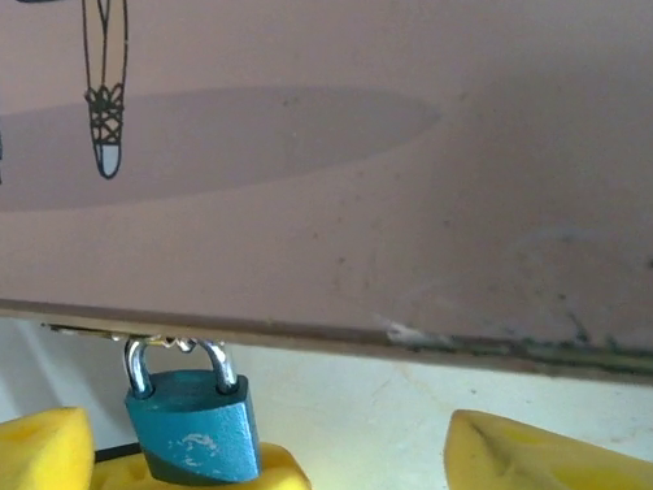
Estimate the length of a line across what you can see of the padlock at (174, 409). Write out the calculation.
Actual span: about 2.6 cm
Edge pixels: (128, 412), (252, 405)
Span in the image = sqrt((252 - 128)^2 + (412 - 405)^2) = 124 px
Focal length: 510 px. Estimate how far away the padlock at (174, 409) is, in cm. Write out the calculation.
Depth = focal length * actual span / span in the image = 510 * 2.6 / 124 = 10.7 cm
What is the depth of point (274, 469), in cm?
11.7
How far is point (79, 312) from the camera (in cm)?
6.6
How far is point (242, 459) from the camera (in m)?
0.108
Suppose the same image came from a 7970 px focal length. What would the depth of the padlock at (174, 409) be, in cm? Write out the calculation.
Depth = focal length * actual span / span in the image = 7970 * 2.6 / 124 = 167.1 cm
